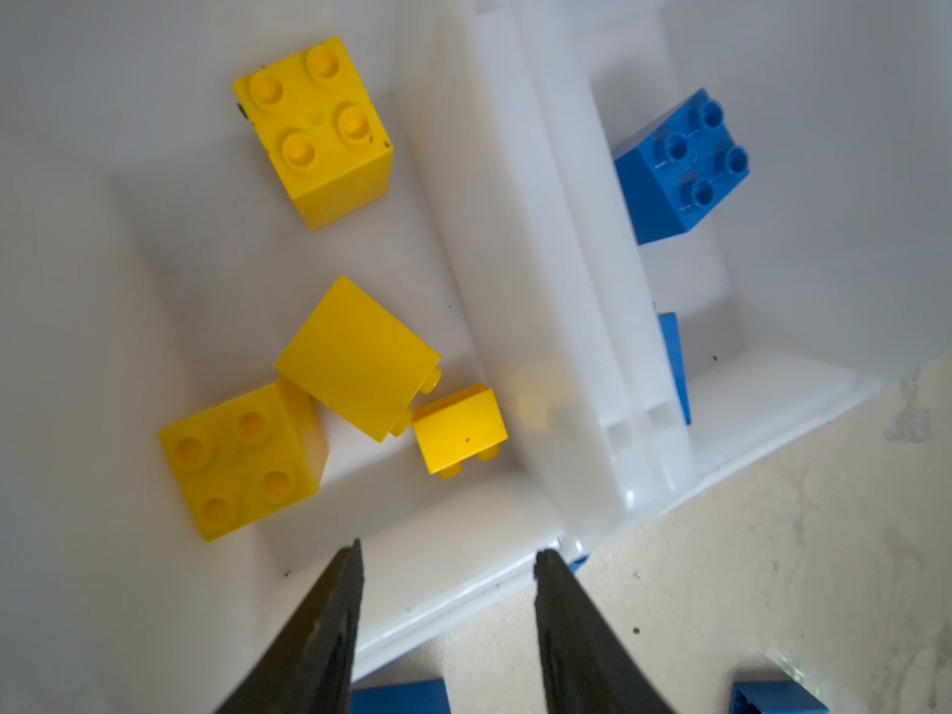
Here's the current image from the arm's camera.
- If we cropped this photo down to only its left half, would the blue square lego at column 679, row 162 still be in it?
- no
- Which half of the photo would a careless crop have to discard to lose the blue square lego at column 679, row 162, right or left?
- right
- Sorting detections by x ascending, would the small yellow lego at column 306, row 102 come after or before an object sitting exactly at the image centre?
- before
